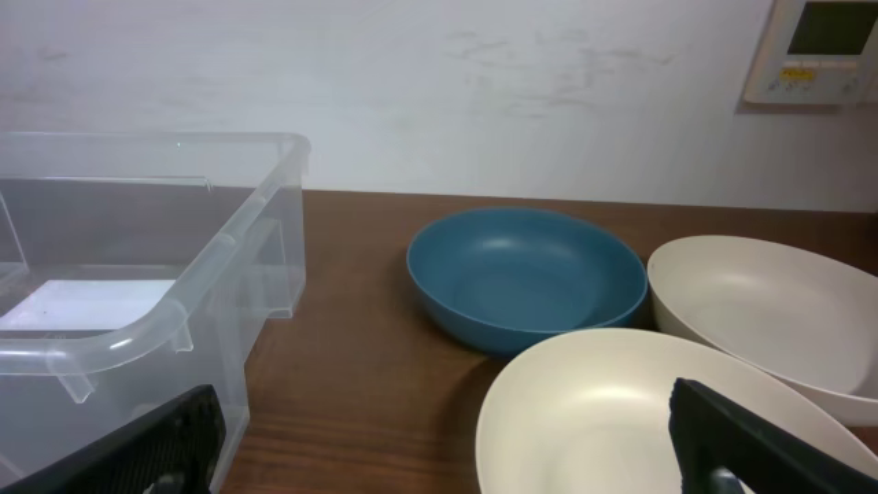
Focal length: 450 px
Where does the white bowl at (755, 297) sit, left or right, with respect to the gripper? right
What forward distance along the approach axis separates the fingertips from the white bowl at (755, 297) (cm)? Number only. 28.5
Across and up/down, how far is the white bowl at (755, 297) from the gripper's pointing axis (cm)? 29.7 right and 14.4 down
